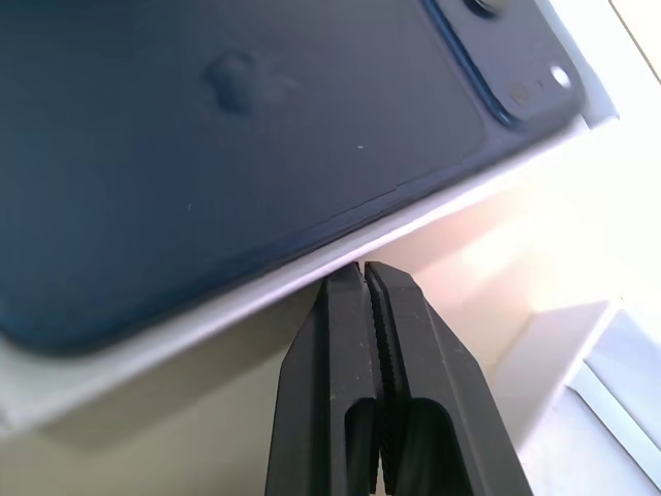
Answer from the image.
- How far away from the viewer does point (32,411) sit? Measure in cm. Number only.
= 6.3
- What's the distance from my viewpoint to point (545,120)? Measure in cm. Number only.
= 10.7
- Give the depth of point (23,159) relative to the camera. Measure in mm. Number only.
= 68
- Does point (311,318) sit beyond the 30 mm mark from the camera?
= Yep.
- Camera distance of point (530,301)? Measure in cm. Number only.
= 13.4
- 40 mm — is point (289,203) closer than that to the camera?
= Nope.
